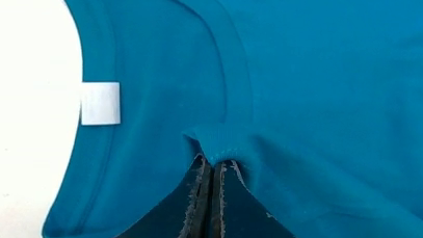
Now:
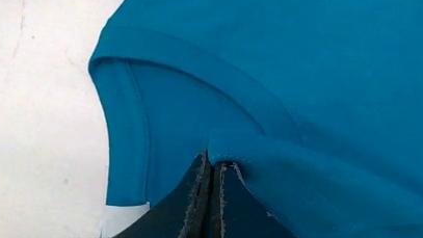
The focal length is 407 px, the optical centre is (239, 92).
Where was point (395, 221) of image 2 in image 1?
[314, 72]
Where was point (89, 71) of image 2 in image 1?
out of view
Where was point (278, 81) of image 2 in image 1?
out of view
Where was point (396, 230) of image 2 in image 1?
[316, 79]
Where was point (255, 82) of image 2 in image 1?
out of view
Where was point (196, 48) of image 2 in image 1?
out of view
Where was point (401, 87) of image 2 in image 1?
out of view
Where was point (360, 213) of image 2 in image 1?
[287, 70]
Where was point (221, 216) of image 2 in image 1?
on the gripper
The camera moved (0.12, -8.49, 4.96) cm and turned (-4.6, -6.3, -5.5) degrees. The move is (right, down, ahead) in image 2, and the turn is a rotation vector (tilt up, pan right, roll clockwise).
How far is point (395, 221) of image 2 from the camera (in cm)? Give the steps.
In image 1: (314, 72)
Lens distortion: small
Corrected for the turn = (314, 72) rotated by (4.6, 6.3, 5.5) degrees = (365, 48)
Disparity in y = 48 - 221 = -173 px
Pixels from centre = 48 - 92 = -44 px
Depth = (focal length × move down - pixels from centre × move ahead) / disparity = (407 × (-8.49) - (-44) × 4.96) / (-173) = (-3455.43 - (-218.24)) / (-173) = -3237.19 / (-173) = 18.7 cm
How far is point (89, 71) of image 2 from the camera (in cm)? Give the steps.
In image 1: out of view, so can't triangulate
Estimated depth ≈ 21.6 cm
